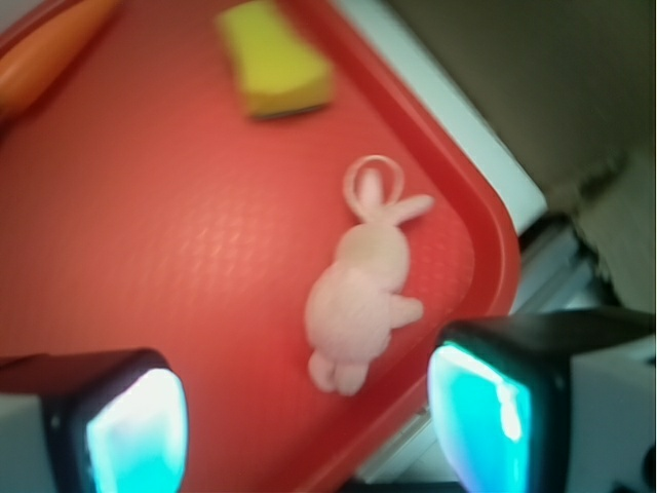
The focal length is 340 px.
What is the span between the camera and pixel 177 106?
19.3 cm

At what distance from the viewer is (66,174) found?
0.599ft

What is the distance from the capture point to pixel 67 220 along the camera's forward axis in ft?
0.59

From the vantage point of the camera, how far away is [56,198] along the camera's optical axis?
0.592 ft

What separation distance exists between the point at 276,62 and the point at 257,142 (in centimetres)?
4.4

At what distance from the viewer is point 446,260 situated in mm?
186

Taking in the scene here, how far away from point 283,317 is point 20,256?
0.495 feet

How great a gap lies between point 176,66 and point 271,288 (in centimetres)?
14.5

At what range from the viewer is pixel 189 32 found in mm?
200

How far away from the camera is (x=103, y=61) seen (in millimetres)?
193

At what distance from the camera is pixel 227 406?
17.2 cm

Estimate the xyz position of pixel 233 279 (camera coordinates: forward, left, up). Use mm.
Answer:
(182, 42, -15)

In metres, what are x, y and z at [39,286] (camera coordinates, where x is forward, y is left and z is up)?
(0.174, 0.148, -0.019)

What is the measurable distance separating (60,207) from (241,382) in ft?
0.46

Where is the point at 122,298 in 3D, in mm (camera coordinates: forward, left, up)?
(176, 100, -25)

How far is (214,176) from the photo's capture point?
18.9 cm

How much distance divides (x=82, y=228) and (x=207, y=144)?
0.08m
